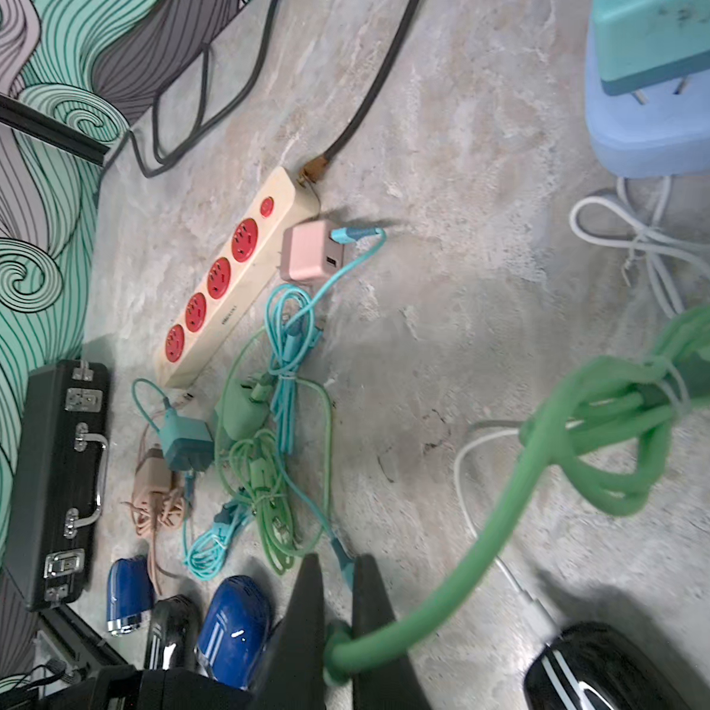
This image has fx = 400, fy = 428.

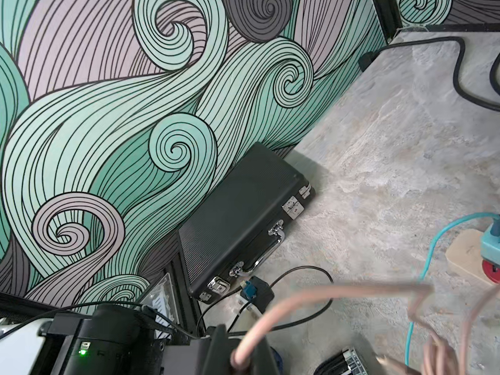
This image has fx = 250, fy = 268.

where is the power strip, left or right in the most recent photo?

right

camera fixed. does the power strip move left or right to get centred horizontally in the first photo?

right

